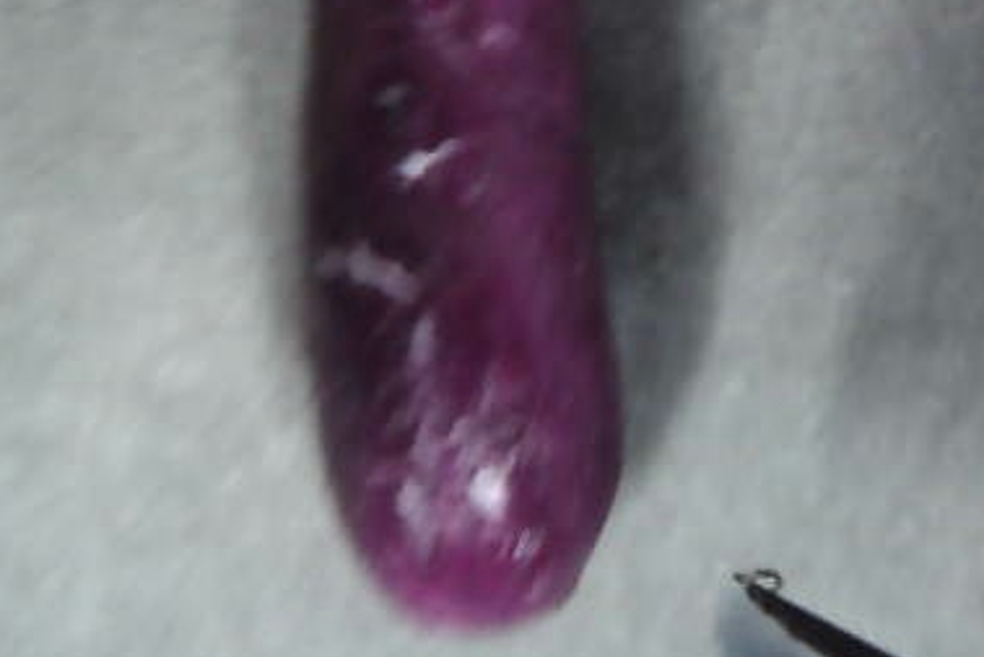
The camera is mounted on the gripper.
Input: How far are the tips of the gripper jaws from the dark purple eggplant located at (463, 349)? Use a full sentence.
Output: The straight-line distance between the gripper tips and the dark purple eggplant located at (463, 349) is 34 mm.
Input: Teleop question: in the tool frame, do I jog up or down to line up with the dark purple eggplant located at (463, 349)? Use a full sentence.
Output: For pointing at the dark purple eggplant located at (463, 349), the required vertical shift in gripper coordinates is up.
